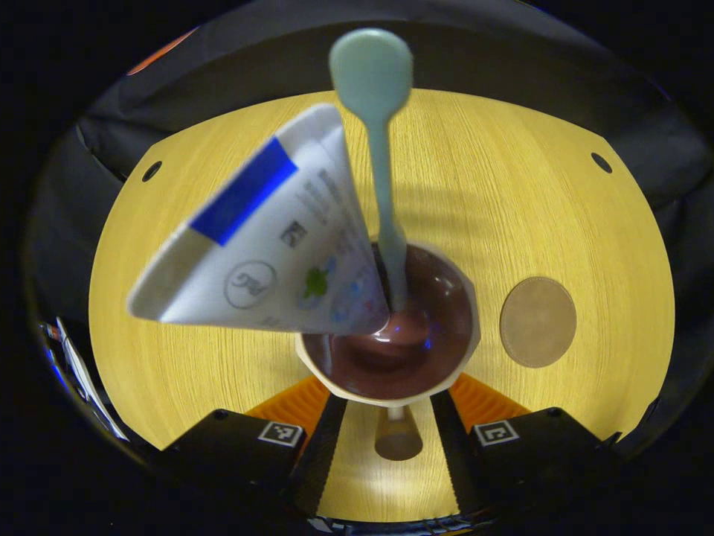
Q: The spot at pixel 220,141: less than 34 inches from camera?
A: Yes.
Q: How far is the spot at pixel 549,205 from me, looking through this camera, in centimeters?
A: Approx. 25.3 centimeters.
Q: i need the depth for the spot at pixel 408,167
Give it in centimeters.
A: Approx. 28.7 centimeters.
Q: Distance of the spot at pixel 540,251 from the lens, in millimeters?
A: Approx. 238 millimeters.
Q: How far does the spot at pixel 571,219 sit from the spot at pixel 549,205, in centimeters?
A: Approx. 4.8 centimeters.
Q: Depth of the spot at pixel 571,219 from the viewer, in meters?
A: Approx. 0.243 meters.
